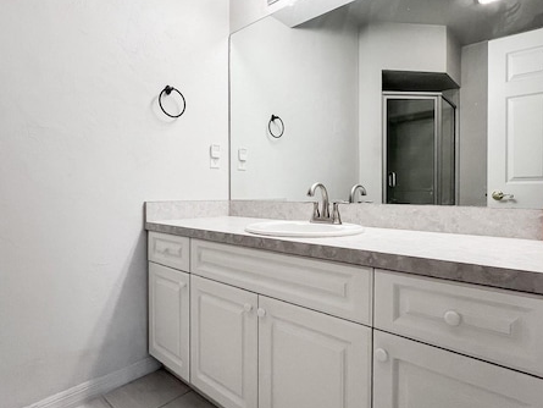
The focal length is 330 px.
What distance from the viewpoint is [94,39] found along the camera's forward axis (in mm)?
1504

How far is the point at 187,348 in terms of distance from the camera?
1.47 m

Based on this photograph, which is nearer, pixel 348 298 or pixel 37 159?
pixel 348 298

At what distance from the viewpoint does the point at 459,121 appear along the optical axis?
4.09 feet

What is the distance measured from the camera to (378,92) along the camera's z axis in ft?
4.82

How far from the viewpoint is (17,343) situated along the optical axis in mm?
1351

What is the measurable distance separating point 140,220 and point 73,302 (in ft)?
1.49

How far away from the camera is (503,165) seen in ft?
3.78

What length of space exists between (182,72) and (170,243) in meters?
0.93

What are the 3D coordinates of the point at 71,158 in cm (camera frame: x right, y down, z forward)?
(-86, -20, 146)

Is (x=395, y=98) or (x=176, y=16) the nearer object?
(x=395, y=98)

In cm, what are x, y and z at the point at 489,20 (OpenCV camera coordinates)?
(79, -66, 116)

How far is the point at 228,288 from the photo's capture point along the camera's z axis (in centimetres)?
126

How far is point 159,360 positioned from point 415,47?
6.19ft

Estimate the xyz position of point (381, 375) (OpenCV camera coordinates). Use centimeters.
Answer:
(28, 43, 83)

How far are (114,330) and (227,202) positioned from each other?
0.90m

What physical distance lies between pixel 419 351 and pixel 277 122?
1.42 m

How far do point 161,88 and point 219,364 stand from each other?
1338mm

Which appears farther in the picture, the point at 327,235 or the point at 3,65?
the point at 3,65

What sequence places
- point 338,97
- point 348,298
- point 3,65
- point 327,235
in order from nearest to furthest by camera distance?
point 348,298, point 327,235, point 3,65, point 338,97

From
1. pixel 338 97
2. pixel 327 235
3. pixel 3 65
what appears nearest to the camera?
pixel 327 235

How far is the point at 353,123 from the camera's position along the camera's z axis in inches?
61.0

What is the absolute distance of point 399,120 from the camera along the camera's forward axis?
1.41 metres
